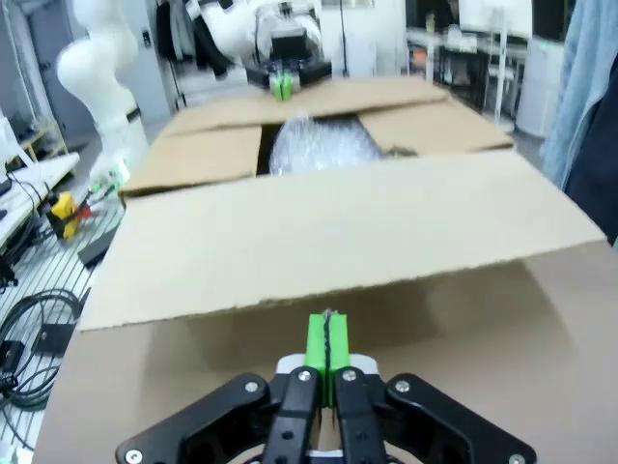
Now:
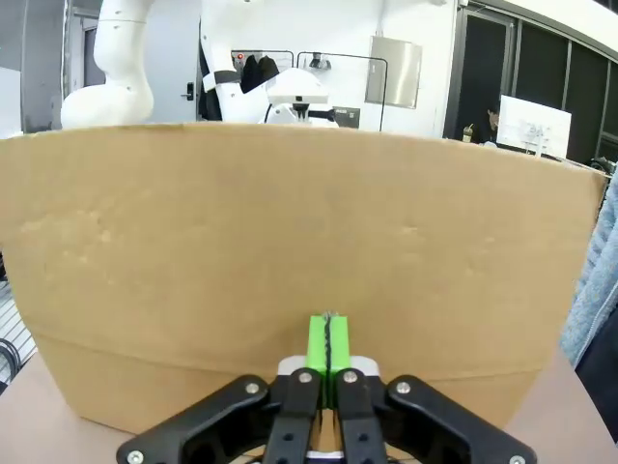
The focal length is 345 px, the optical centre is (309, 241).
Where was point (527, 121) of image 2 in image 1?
[488, 6]
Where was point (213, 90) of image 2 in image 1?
[200, 17]
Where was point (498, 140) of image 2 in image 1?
[462, 27]
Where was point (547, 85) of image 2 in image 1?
out of view
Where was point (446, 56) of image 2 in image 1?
out of view
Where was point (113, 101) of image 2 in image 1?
[103, 50]
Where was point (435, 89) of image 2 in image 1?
out of view
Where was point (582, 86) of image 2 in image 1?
out of view
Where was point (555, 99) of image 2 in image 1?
out of view
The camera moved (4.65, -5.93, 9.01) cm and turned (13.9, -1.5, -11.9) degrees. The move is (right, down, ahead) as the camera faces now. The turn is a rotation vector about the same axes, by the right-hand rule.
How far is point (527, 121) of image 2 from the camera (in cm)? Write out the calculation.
Same point in image 1: (488, 6)
Lens distortion: too large to triangulate
Depth by eye ≈ 231.6 cm
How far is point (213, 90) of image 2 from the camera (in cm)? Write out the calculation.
Same point in image 1: (200, 17)
Lens distortion: too large to triangulate
Depth by eye ≈ 55.4 cm
